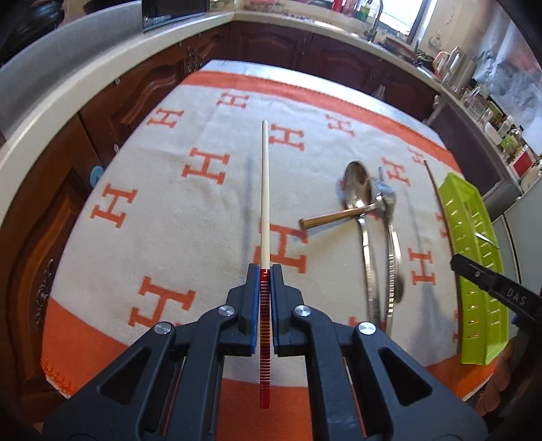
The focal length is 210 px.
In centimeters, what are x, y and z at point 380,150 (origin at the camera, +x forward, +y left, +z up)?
(28.8, -18.4, 10.1)

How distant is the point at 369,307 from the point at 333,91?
42.3 centimetres

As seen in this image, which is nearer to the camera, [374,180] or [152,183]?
[152,183]

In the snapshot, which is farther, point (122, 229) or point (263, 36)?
point (263, 36)

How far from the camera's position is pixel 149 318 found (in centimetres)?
12.8

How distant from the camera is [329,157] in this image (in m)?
0.251

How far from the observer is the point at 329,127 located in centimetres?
29.1

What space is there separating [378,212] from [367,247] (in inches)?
2.09

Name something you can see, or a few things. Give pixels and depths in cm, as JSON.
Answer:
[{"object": "pale chopstick", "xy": [264, 203], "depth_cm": 15.2}]

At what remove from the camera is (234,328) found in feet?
0.229

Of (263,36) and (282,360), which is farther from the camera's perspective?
(263,36)

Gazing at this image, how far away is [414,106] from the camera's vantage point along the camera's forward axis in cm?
79.2

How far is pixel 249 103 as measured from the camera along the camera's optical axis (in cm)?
29.1

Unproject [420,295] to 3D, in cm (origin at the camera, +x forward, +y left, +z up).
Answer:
(16.9, -17.0, -9.1)

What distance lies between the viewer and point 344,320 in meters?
0.151

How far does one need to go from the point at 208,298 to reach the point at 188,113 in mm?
246

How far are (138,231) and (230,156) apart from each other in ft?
0.412

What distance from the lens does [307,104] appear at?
1.046ft
